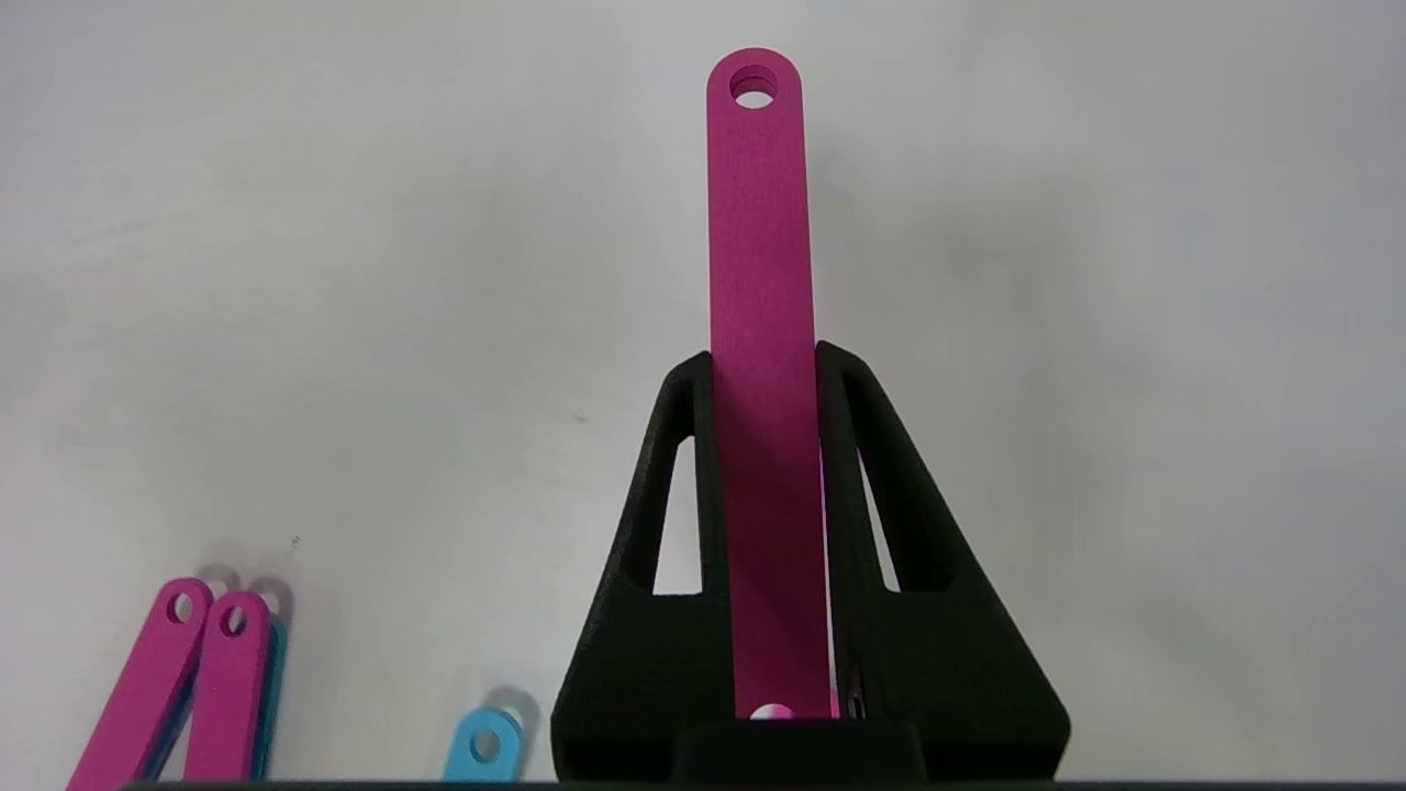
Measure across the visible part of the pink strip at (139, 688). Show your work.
Actual span: about 2.1 cm
Edges: (118, 678), (177, 706)
Span in the image = sqrt((177 - 118)^2 + (706 - 678)^2) = 65 px
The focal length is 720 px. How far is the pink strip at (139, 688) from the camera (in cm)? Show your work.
Depth = focal length * actual span / span in the image = 720 * 2.1 / 65 = 23.3 cm
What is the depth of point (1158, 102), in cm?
21.9
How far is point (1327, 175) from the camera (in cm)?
20.8
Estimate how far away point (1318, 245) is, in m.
0.205
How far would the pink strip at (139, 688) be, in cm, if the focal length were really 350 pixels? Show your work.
Depth = focal length * actual span / span in the image = 350 * 2.1 / 65 = 11.3 cm
